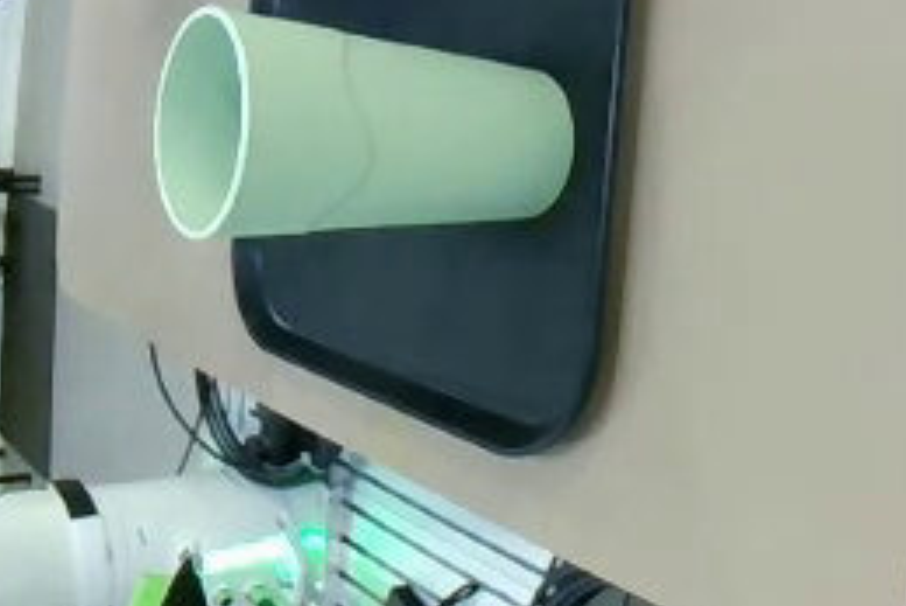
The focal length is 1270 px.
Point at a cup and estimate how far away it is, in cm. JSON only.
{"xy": [295, 127], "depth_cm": 44.2}
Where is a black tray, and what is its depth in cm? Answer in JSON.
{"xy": [466, 327], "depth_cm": 59.9}
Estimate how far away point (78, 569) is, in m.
0.91
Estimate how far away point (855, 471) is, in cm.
42.2
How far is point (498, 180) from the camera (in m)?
0.52
